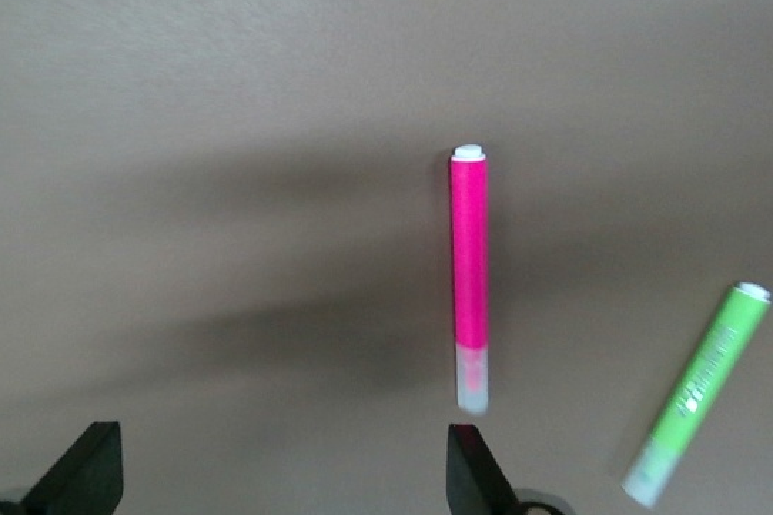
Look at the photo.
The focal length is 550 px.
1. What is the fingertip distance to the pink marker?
13.0 cm
